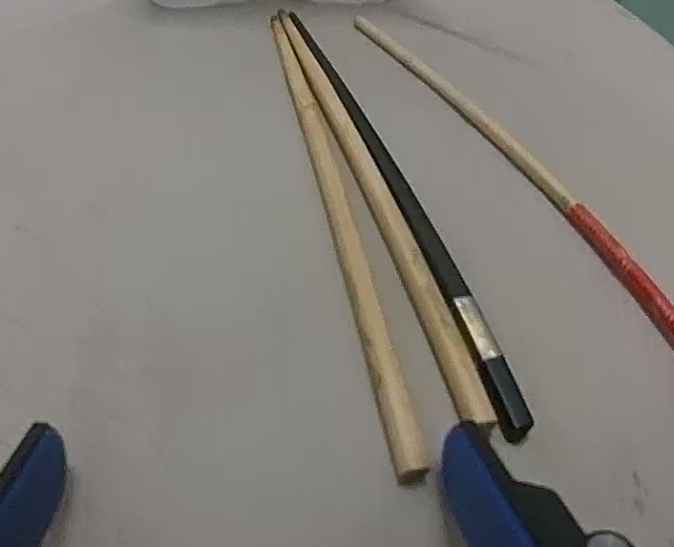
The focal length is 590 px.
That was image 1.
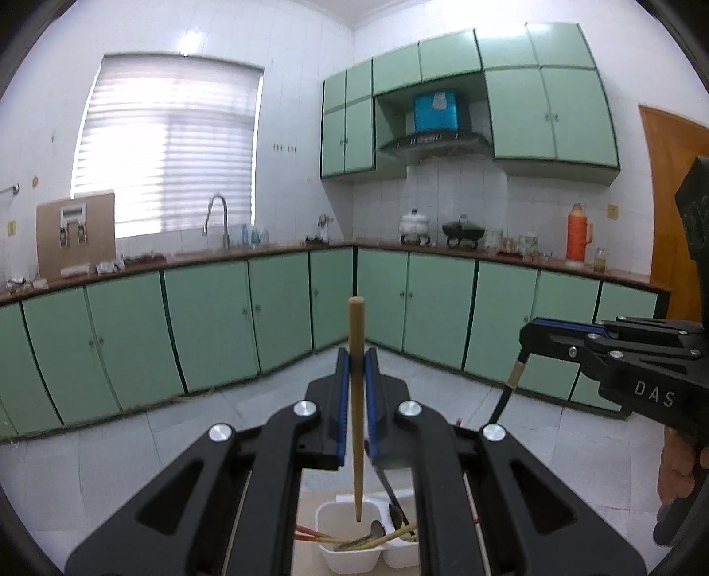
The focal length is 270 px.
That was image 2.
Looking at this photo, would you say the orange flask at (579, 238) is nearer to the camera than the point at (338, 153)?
yes
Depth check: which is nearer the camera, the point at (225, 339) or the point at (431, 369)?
the point at (225, 339)
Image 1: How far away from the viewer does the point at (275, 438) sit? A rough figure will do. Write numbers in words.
five inches
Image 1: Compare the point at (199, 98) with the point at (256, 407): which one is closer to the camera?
the point at (256, 407)
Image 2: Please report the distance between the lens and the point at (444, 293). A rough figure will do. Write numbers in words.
sixty-four inches
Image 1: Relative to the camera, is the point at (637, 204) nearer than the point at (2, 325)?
no
